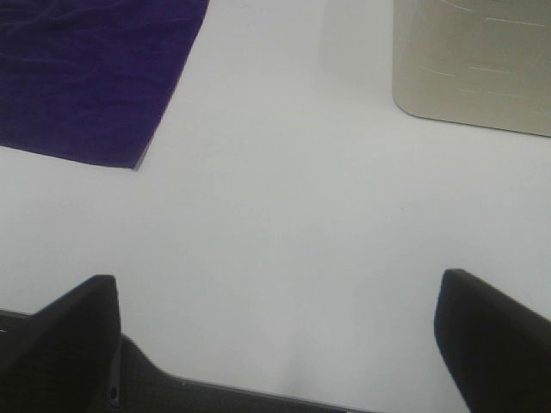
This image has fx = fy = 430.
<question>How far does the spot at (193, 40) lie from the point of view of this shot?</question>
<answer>20.3 in</answer>
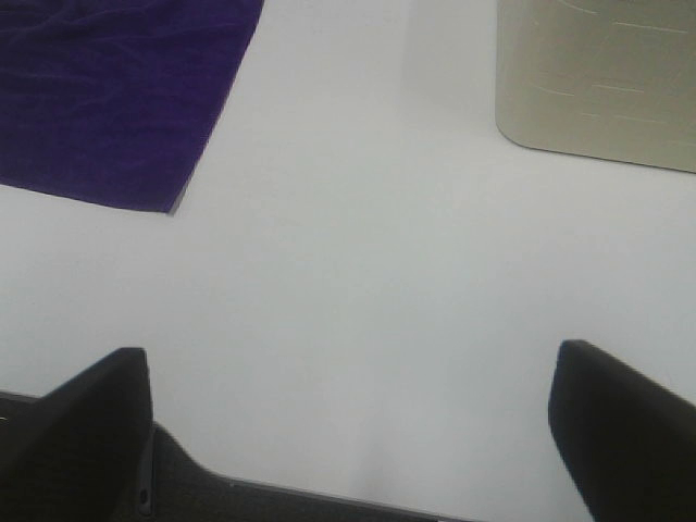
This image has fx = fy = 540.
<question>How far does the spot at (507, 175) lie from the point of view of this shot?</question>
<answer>17.8 in</answer>
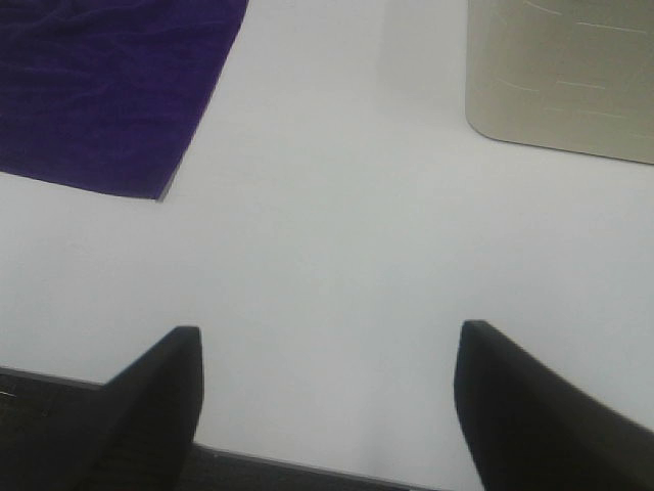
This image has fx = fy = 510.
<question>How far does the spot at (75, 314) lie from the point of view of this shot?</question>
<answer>13.9 in</answer>
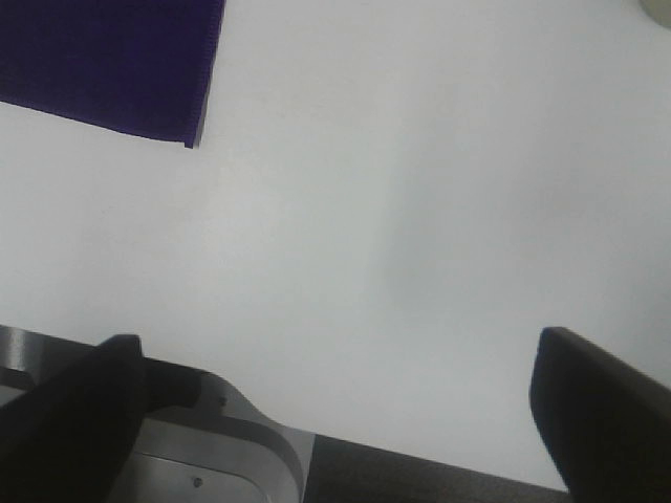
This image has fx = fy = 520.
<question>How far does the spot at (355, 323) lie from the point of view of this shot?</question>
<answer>13.5 in</answer>
